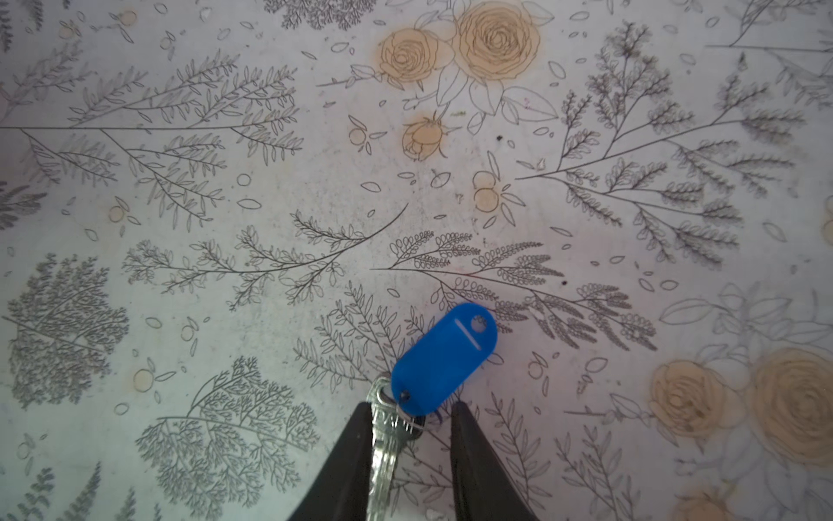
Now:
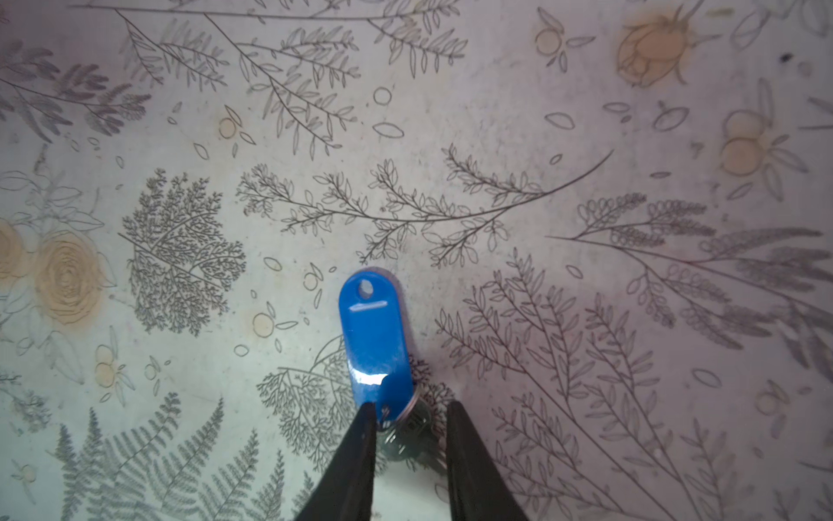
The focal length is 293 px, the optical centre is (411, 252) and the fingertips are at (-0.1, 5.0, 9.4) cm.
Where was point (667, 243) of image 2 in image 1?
[451, 263]
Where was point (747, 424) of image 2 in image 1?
[526, 389]
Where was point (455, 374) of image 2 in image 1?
[313, 393]
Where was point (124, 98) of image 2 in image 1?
[21, 197]
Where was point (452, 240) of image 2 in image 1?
[302, 281]
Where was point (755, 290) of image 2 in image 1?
[511, 287]
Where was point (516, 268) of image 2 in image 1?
[352, 296]
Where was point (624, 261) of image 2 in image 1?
[426, 279]
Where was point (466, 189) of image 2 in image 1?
[310, 241]
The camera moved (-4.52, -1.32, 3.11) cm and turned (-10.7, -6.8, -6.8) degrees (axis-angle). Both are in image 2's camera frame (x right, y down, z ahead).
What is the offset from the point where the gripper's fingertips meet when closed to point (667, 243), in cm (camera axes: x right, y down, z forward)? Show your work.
Same point in image 1: (451, 263)
Lens distortion: small
Without the rotation = (451, 263) rotated by (10.7, 6.8, 6.8) degrees = (489, 215)
Disparity in x = 489 - 667 = -178 px
Pixels from centre = 489 - 411 = 78 px
Depth = (focal length · move right - pixels from centre · move ahead) / disparity = (293 · (-4.52) - 78 · 3.11) / (-178) = (-1324.36 - 242.58) / (-178) = -1566.94 / (-178) = 8.8 cm
Right of the camera = (x - centre x) · depth / focal length = (667 - 411) · 8.8 / 293 = 7.7 cm
Down from the camera = (y - centre y) · depth / focal length = (243 - 252) · 8.8 / 293 = -0.3 cm
From the fingertips = (right, down, depth) - fingertips = (7.7, -0.3, 8.8) - (-0.1, 5.0, 9.4) = (7.8, -5.3, -0.6) cm
Between the fingers? no
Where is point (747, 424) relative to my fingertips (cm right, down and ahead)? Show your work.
Same point in image 1: (526, 389)
Lens distortion: small
Without the rotation = (526, 389) rotated by (10.7, 6.8, 6.8) degrees = (544, 346)
Disparity in x = 544 - 747 = -203 px
Pixels from centre = 544 - 411 = 133 px
Depth = (focal length · move right - pixels from centre · move ahead) / disparity = (293 · (-4.52) - 133 · 3.11) / (-203) = (-1324.36 - 413.63) / (-203) = -1737.99 / (-203) = 8.6 cm
Right of the camera ≈ 9.9 cm
Down from the camera ≈ 4.7 cm
From the fingertips = (right, down, depth) - fingertips = (9.9, 4.7, 8.6) - (-0.1, 5.0, 9.4) = (10.0, -0.3, -0.8) cm
Between the fingers? no
